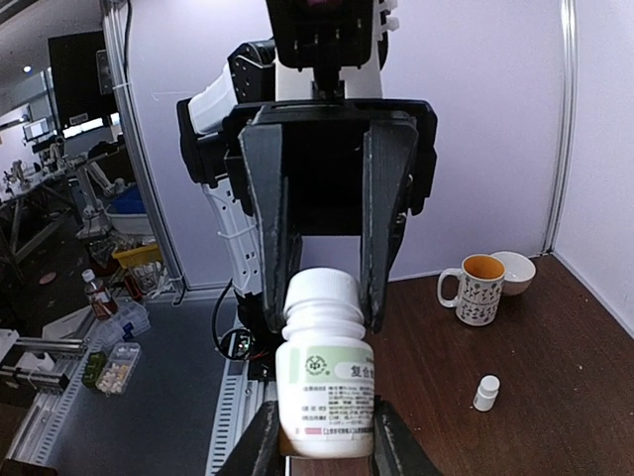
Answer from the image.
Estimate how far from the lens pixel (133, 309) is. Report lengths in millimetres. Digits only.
691
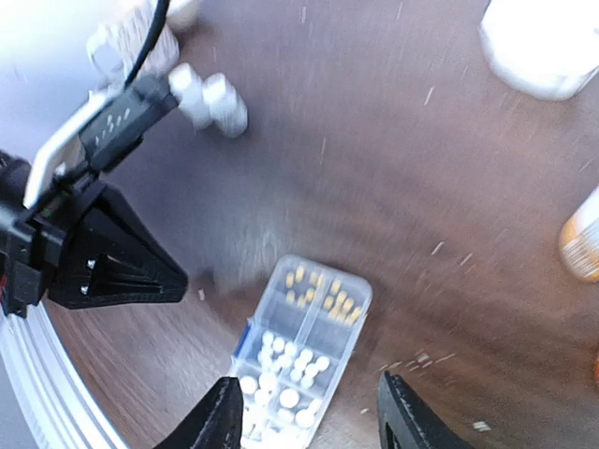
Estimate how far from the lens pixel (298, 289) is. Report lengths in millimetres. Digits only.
225
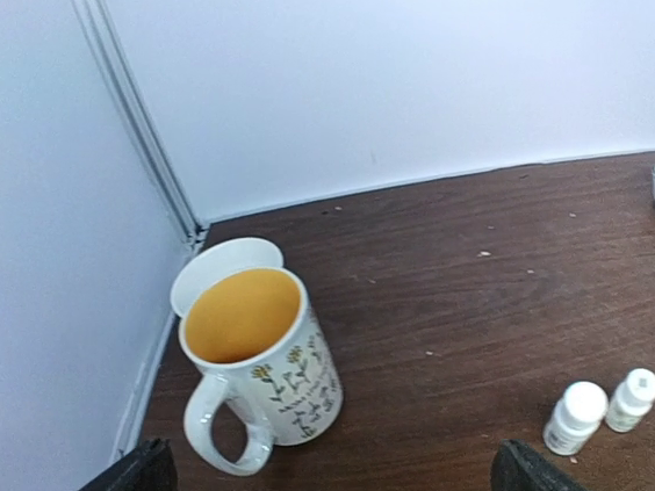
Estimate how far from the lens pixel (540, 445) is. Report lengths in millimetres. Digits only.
230
